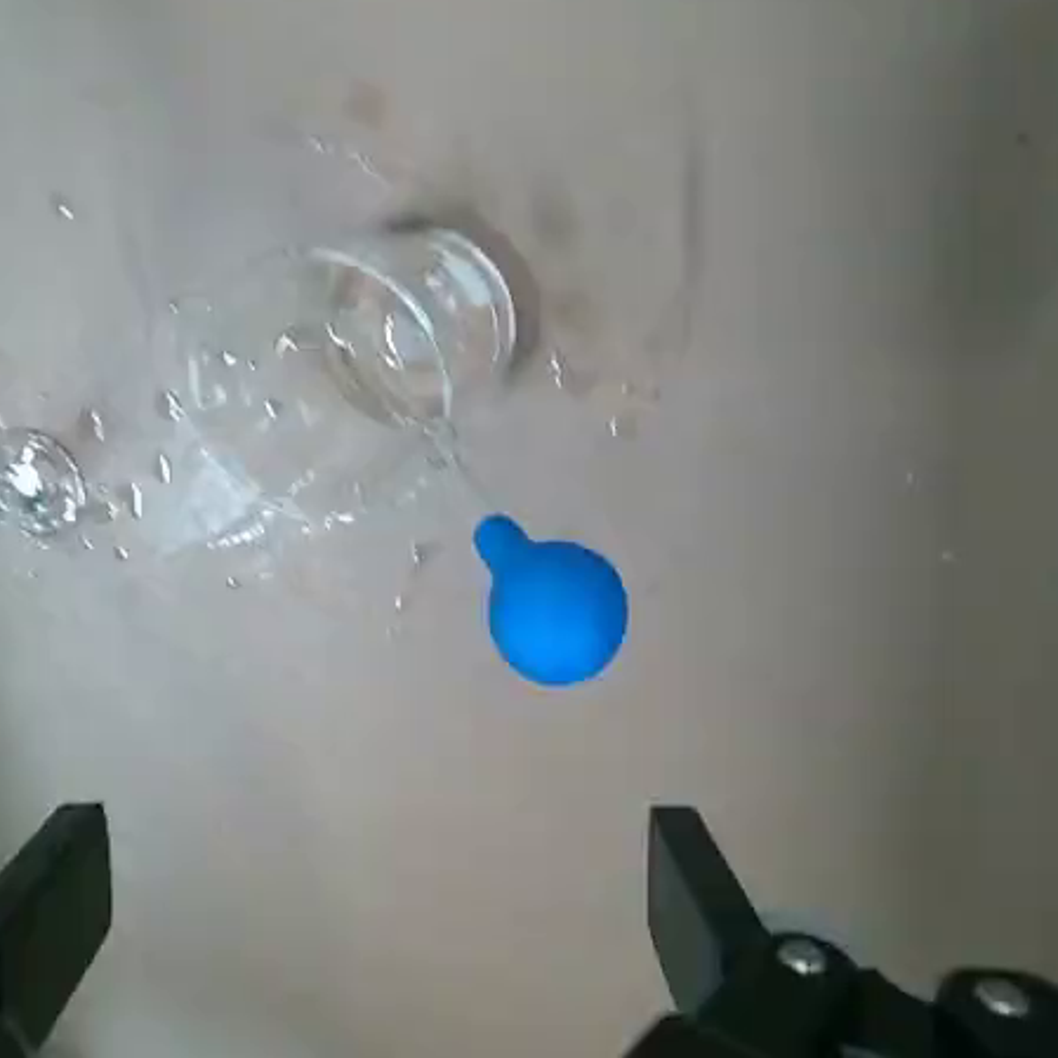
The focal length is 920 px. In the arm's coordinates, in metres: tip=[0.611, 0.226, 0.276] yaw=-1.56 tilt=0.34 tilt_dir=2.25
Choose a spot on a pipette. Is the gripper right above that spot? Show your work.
Pipette: pixel (557, 611)
Spot straight below the gripper: (482, 628)
Gap right in the image ≈ 0.018 m
Gap up in the image ≈ 0.010 m
Image right, in the arm's axes = (cos(yaw), sin(yaw)) = (cos(-1.56), sin(-1.56)) = (0.011, -1.000)
Image up, in the arm's axes = (-sin(yaw), cos(yaw)) = (1.000, 0.011)
Move = gap right * image right + gap up * image up = 0.018 * (0.011, -1.000) + 0.010 * (1.000, 0.011) = (0.010, -0.018) m
Goal = tip + move = (0.611, 0.226) + (0.010, -0.018) = (0.621, 0.208) m
Distance to move = sqrt(0.010^2 + (-0.018)^2) = 0.021 m
Lined up (within 0.02 m)? 0.021 >= 0.02, so no
